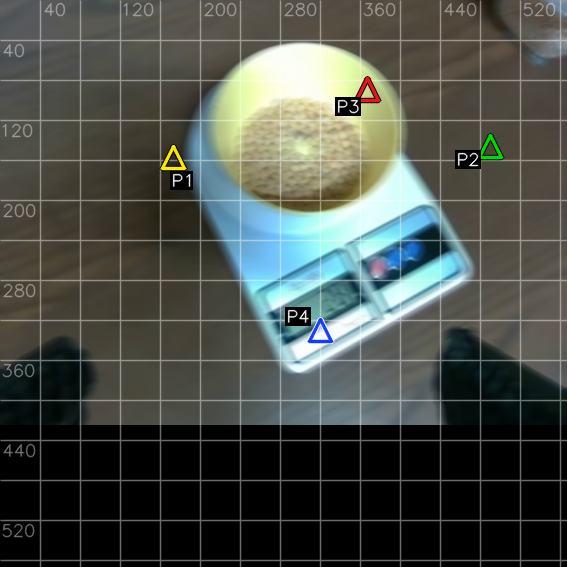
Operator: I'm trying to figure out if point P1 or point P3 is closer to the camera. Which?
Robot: point P3
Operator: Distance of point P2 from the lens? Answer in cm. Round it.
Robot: 36
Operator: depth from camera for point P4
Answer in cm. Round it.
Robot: 29
